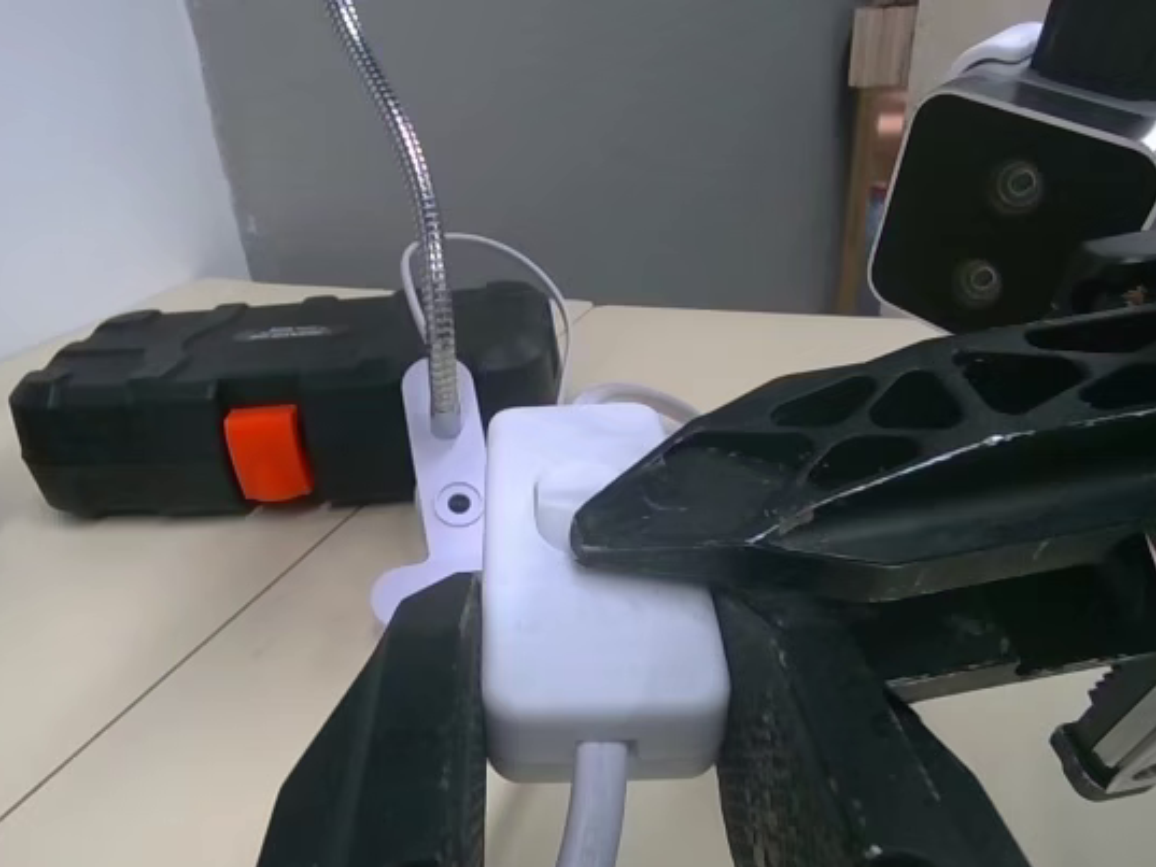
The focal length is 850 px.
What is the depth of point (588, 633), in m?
0.084
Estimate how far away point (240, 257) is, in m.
0.842
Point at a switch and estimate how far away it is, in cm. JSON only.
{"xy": [595, 581], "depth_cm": 8.8}
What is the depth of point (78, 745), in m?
0.268
